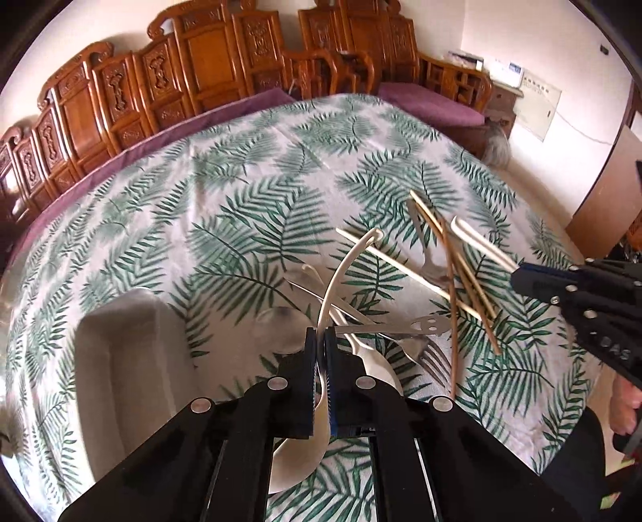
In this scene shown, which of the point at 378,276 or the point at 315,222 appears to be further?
the point at 315,222

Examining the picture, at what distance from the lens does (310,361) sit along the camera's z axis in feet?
0.31

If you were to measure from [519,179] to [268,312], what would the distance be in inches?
72.47

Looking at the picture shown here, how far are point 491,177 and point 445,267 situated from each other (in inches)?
10.26

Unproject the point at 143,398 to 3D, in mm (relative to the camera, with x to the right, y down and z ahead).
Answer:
(-169, 119, 166)

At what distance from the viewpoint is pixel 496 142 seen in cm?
113.5

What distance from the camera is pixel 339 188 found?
312 millimetres

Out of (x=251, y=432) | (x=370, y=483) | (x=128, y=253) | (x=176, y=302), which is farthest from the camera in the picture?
(x=128, y=253)

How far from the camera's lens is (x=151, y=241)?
276 millimetres

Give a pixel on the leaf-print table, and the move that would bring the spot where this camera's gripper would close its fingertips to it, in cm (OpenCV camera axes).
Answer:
[249,169], offset (-11.1, -19.6, 21.7)

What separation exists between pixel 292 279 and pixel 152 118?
1.17 meters

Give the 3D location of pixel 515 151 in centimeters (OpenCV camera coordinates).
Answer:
(134.7, -84.4, 114.6)

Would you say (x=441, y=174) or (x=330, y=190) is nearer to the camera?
(x=330, y=190)

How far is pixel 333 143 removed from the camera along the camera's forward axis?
384mm

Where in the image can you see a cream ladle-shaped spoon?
(341, 265)

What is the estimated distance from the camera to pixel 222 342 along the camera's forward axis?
20.4cm

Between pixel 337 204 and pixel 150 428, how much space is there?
12.62 inches

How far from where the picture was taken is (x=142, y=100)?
2.250ft

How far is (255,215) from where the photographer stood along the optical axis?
28.7cm
